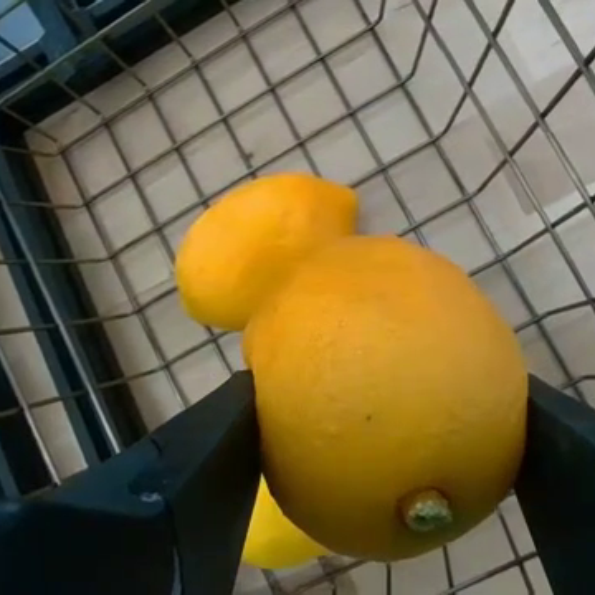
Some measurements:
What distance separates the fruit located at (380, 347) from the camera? Maybe 8.3 centimetres.
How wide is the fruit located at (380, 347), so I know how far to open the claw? About 4.5 centimetres.
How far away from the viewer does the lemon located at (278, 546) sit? Depth: 18.3 centimetres.
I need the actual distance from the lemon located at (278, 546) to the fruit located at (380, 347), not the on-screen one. It comes to 12.9 centimetres.
